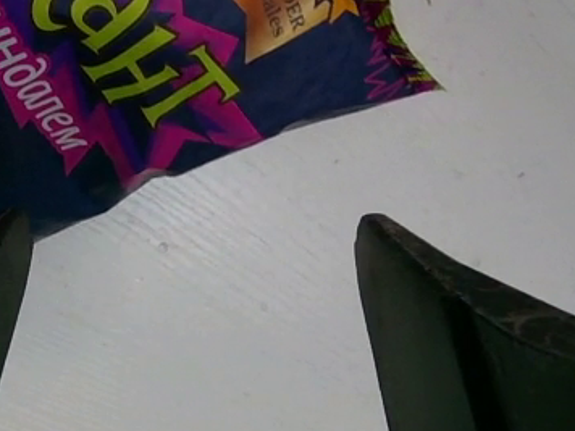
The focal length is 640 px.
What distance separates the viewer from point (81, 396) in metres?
0.260

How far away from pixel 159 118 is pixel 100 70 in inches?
0.86

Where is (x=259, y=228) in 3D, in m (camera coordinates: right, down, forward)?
(-0.011, 0.005, 0.250)

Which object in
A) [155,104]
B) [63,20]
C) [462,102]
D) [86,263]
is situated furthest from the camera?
[462,102]

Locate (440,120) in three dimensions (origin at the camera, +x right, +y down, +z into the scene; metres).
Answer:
(0.059, -0.038, 0.254)

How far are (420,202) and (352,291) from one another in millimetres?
48

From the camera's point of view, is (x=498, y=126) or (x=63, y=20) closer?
(x=63, y=20)

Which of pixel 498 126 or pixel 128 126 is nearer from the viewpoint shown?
pixel 128 126

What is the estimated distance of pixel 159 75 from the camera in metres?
0.151

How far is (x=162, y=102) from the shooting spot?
15.7 centimetres

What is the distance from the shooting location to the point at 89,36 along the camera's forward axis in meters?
0.136

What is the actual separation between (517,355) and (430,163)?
194 mm

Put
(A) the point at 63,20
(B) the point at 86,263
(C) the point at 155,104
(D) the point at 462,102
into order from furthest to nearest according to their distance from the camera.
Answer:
1. (D) the point at 462,102
2. (B) the point at 86,263
3. (C) the point at 155,104
4. (A) the point at 63,20

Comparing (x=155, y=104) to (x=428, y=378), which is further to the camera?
(x=155, y=104)

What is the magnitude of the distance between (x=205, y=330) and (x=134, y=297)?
0.035 m

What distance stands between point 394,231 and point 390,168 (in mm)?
131

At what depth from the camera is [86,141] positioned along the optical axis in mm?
158

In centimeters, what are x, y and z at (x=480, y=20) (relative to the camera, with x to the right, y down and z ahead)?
(7.1, -7.3, 23.9)

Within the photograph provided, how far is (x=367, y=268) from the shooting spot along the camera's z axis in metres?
0.142

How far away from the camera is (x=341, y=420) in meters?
0.320

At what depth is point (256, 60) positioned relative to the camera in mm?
162

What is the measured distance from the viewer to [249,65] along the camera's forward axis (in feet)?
0.532

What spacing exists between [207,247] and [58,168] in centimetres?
9.4
